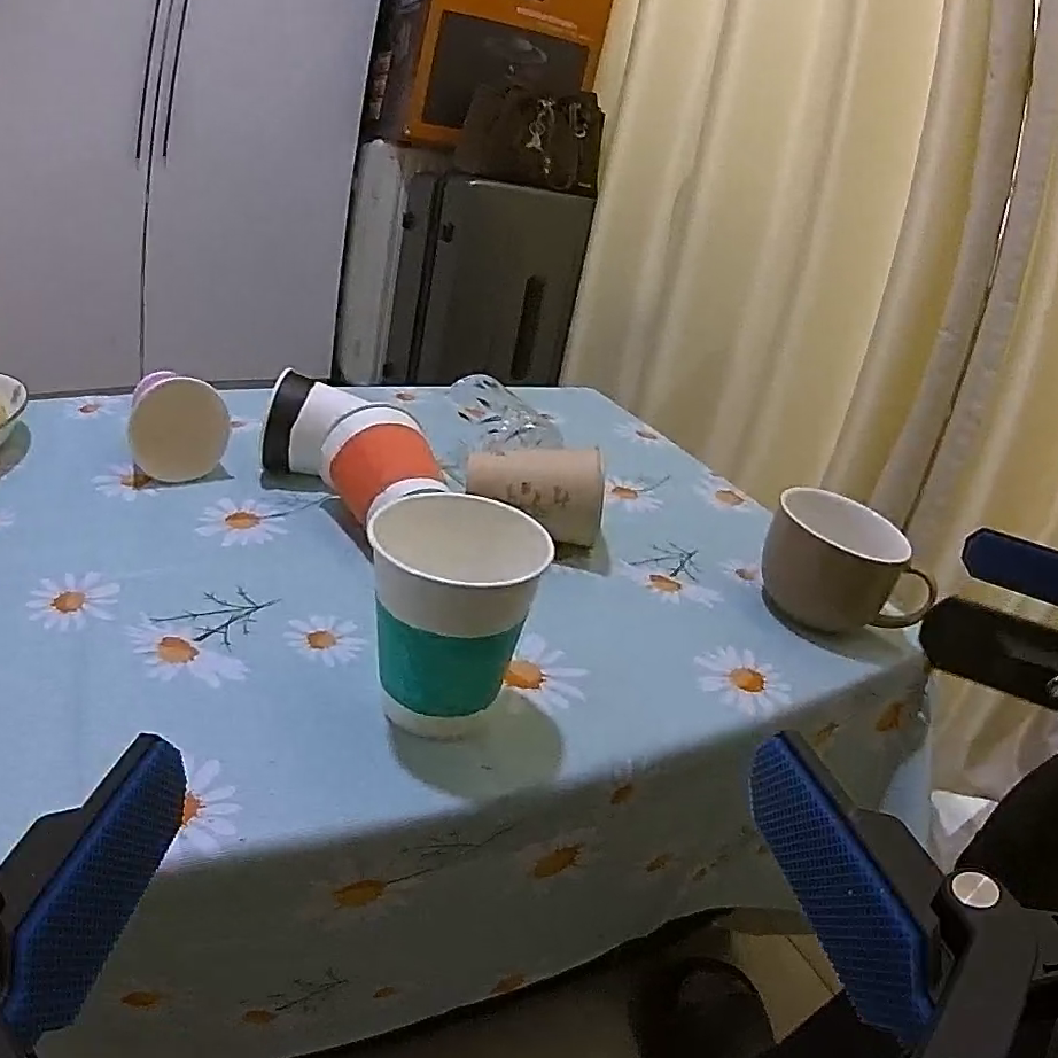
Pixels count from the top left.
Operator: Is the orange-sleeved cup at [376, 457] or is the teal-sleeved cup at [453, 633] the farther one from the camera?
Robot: Probably the orange-sleeved cup.
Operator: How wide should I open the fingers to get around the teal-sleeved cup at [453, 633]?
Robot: 6 cm
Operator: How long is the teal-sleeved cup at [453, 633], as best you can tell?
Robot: Roughly 11 cm.
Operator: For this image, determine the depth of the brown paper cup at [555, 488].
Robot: I'd estimate 45 cm.
